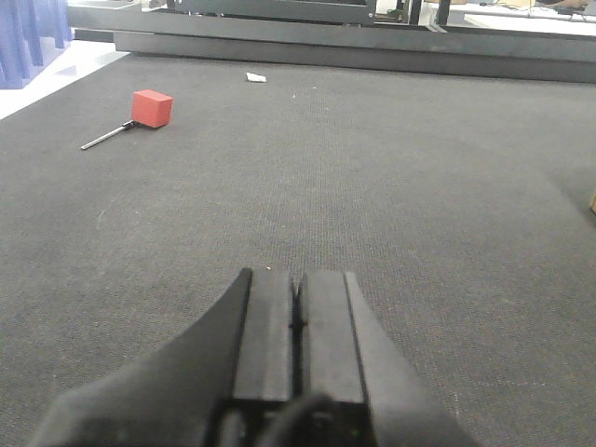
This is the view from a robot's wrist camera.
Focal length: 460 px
**Question:** Which of the red block at 151,108 and the white scrap at 256,78 is the camera farther from?
**Answer:** the white scrap

**Question:** What's the distance between the red block at 151,108 and the point at 19,200?
**Answer:** 206 mm

**Question:** Which is farther from the spot the photo was taken from, the point at 382,100 or the point at 19,200?
**Answer:** the point at 382,100

**Question:** Give me the depth of the point at 248,214.
**Answer:** 403 mm

**Question:** The point at 370,284 is how far from the white scrap at 256,78?
**Answer:** 585 mm

**Question:** Find the depth of the point at 367,226.
**Answer:** 398 mm

